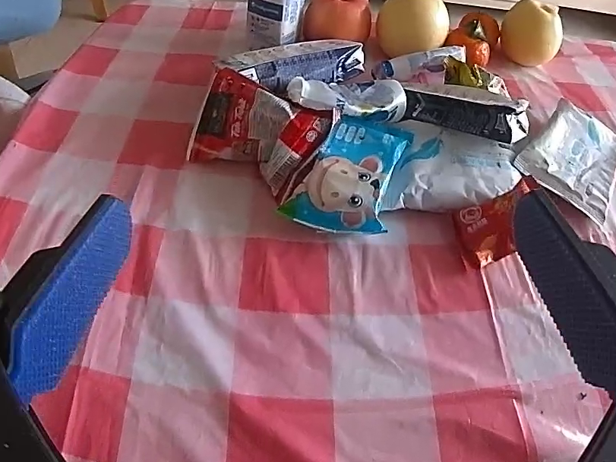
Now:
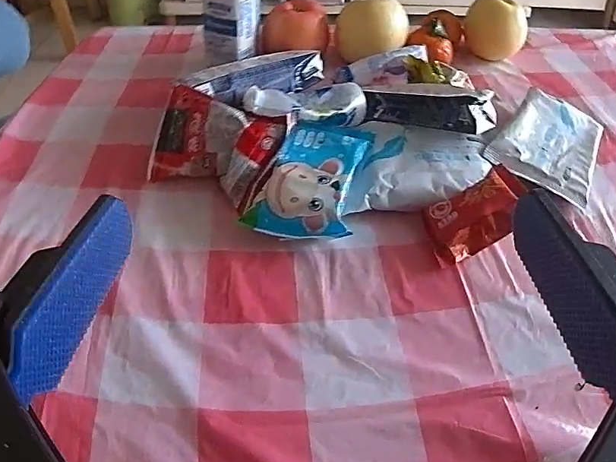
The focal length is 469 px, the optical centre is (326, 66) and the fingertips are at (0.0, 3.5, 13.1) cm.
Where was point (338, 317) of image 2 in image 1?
[367, 312]
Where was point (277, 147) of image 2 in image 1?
[321, 140]
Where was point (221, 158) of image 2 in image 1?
[263, 145]
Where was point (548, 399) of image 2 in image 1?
[552, 405]
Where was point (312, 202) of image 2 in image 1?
[352, 198]
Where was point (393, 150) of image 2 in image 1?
[430, 152]
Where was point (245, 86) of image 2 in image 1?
[290, 74]
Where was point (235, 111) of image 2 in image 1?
[281, 100]
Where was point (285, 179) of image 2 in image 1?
[326, 173]
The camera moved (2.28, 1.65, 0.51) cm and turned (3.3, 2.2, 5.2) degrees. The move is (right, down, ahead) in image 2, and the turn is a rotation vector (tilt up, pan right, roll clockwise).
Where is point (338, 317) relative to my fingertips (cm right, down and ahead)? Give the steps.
Match in image 1: (367, 312)
Lens distortion: too large to triangulate
Depth by eye: about 24.5 cm
Right of the camera: about 0.7 cm
Down from the camera: about 14.6 cm
From the fingertips = (right, down, depth) - fingertips = (0.7, 14.6, 24.5) - (0.0, 3.5, 13.1) = (0.7, 11.1, 11.4) cm
Between the fingers? no
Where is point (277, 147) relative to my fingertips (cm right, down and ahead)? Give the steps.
Match in image 1: (321, 140)
Lens distortion: small
Corrected for the turn = (321, 140) rotated by (-3.3, -2.2, -5.2) degrees = (311, 169)
Disparity in x = 311 - 277 = 34 px
Pixels from centre = 311 - 326 = -15 px
Depth = (focal length * move right - pixels from centre * move ahead) / disparity = (469 * 2.28 - (-15) * 0.51) / 34 = (1069.32 - (-7.65)) / 34 = 1076.97 / 34 = 31.7 cm
Right of the camera = (x - centre x) * depth / focal length = (277 - 326) * 31.7 / 469 = -3.3 cm
Down from the camera = (y - centre y) * depth / focal length = (147 - 66) * 31.7 / 469 = 5.5 cm
From the fingertips = (right, down, depth) - fingertips = (-3.3, 5.5, 31.7) - (0.0, 3.5, 13.1) = (-3.3, 2.0, 18.6) cm
Between the fingers? no
